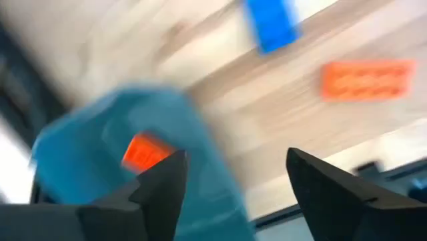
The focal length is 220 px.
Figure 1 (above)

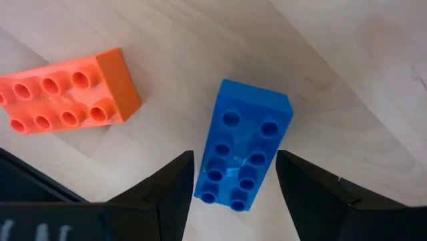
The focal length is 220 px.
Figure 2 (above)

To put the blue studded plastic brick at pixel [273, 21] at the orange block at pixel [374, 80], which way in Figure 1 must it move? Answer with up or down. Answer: down
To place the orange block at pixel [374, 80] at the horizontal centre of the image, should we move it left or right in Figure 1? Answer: left
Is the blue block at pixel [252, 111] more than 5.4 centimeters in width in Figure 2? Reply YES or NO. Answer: NO
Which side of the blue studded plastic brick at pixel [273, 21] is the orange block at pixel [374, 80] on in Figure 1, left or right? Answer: right
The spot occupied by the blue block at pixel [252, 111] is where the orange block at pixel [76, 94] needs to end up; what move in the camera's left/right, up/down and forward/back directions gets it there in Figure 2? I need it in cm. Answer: right 7.9 centimeters, down 0.9 centimeters, back 1.9 centimeters
